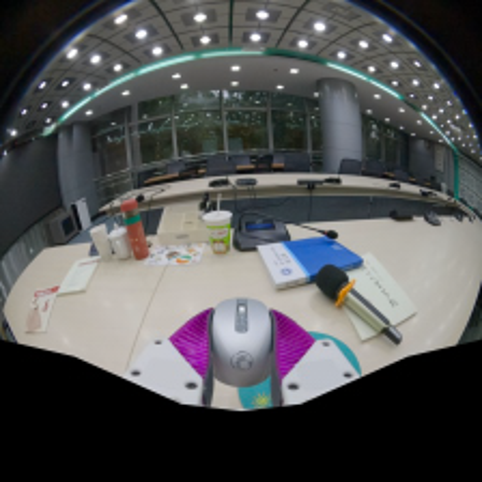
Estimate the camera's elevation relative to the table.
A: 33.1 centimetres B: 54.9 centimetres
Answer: A
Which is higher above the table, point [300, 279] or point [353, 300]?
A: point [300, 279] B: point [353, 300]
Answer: B
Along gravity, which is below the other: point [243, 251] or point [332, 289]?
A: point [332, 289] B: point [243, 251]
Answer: B
